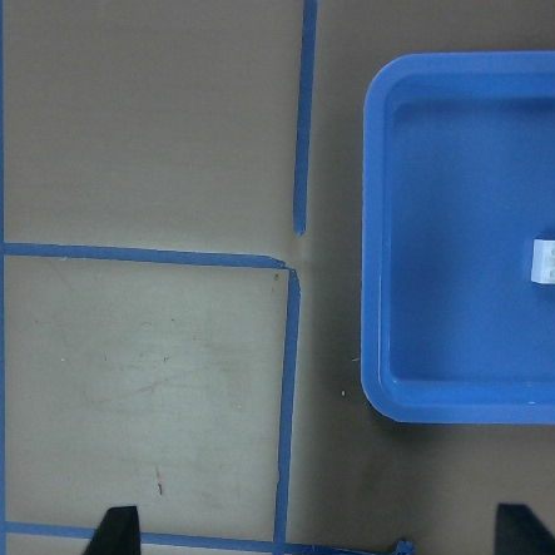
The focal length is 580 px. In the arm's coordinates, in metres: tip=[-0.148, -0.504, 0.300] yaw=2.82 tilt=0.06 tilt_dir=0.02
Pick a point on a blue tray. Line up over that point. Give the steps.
Blue tray: at (495, 150)
Where the gripper would land: (311, 326)
Offset right in the picture ≈ 0.140 m
Offset up in the picture ≈ 0.134 m
Picture right, in the arm's axes = (cos(yaw), sin(yaw)) = (cos(2.82), sin(2.82)) = (-0.949, 0.316)
Picture up, in the arm's axes = (-sin(yaw), cos(yaw)) = (-0.316, -0.949)
Move = offset right × picture right + offset up × picture up = 0.140 × (-0.949, 0.316) + 0.134 × (-0.316, -0.949) = (-0.175, -0.083) m
Target = tip + move = (-0.148, -0.504) + (-0.175, -0.083) = (-0.323, -0.587) m
Distance to move = √((-0.175)² + (-0.083)²) = 0.194 m
Lined up to begin with (within 0.02 m)? 0.194 ≥ 0.02, so no
